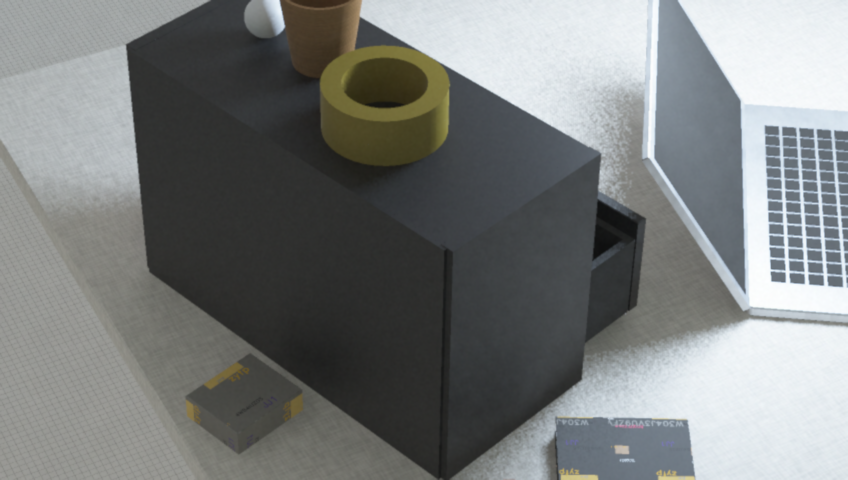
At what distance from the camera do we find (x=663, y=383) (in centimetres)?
197.2

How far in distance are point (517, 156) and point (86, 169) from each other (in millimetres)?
613

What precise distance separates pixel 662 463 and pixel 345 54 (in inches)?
18.40

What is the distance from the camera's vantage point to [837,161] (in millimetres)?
2222

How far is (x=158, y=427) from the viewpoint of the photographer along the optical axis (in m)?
2.78

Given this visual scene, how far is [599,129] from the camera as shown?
2.28 meters

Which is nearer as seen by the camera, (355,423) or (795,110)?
(355,423)

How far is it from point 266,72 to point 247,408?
0.31 m

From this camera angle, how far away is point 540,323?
186.1 cm

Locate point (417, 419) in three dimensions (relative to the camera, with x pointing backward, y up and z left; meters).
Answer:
(-1.849, -0.162, 0.006)

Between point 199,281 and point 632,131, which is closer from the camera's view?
point 199,281

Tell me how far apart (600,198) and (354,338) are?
0.29 metres

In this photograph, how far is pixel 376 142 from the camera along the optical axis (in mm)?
1764

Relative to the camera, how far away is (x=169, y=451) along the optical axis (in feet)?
8.99

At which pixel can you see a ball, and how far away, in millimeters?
(264, 18), 1898 millimeters

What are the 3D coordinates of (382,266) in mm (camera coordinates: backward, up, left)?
(-1773, -23, 36)

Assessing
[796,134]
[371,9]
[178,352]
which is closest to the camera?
[178,352]

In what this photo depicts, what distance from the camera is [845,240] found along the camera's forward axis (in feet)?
6.96
